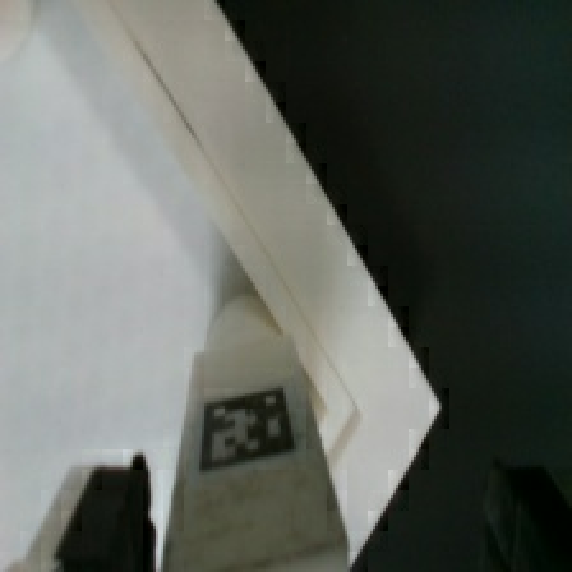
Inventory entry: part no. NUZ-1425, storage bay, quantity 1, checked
Query: Are the camera and point column 8, row 540 less than 8 cm apart? Yes or no?
Result: No.
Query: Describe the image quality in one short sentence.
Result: The photo is blurry and low in resolution, with blocky compression marks along the edges.
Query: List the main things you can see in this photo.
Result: A pale object with a square black-and-white marker, a white surface with a raised cream-coloured edge, a dark background, and dark parts at the bottom corners are in view.
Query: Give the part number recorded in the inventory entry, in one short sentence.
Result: The part number recorded is NUZ-1425.
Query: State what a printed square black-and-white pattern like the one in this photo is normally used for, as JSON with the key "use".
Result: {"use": "letting a camera identify or locate the thing it is attached to"}
Query: Please report the distance between the lens and the point located at column 251, row 435. Answer in a sentence.
Result: I'd say 8.8 cm.
